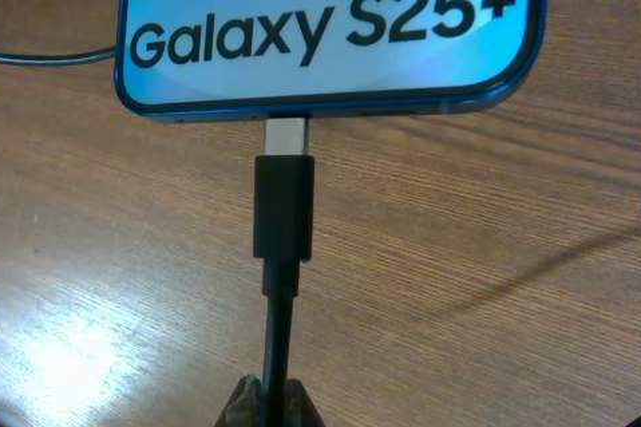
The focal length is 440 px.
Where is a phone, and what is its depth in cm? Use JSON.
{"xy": [222, 59], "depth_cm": 8.0}
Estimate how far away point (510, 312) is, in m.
0.232
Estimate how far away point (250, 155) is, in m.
0.305
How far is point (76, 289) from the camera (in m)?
0.357
